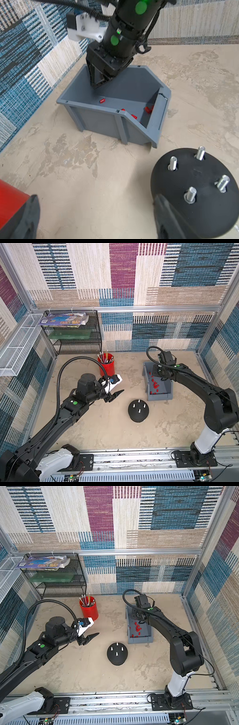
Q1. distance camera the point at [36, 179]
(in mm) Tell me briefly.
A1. The range from the camera to the point at [36, 179] is 393 mm.

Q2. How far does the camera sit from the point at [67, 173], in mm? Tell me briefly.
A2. The point at [67, 173] has a depth from the camera of 388 mm.

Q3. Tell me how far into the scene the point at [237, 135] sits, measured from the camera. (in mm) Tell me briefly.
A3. The estimated depth of the point at [237, 135] from the camera is 374 mm.

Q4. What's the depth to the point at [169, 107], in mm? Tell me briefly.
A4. The depth of the point at [169, 107] is 454 mm.

